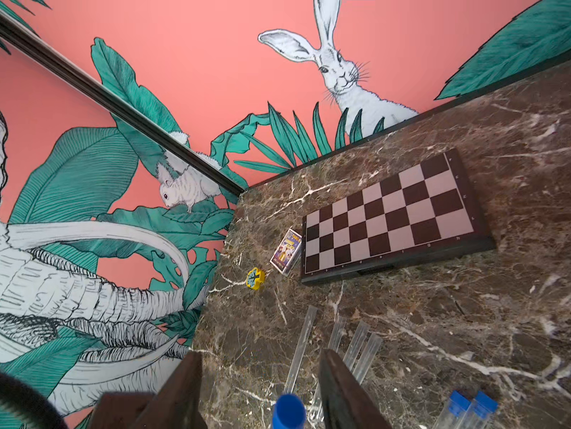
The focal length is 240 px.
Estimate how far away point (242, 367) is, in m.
0.523
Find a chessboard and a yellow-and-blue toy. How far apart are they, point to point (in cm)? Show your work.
Chessboard: at (412, 219), depth ≈ 35.3 cm
Yellow-and-blue toy: at (257, 276), depth ≈ 59.5 cm
Offset in the image plane ≈ 26.2 cm
Depth offset = 59.5 - 35.3 = 24.2 cm
Total distance = √(offset in the image plane² + depth offset²) = √(26.2² + 24.2²) = 35.7 cm
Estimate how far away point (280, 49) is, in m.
0.460
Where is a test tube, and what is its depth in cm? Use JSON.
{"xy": [312, 311], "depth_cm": 44.1}
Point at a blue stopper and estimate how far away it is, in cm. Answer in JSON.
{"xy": [286, 403], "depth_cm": 8.6}
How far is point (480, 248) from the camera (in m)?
0.292
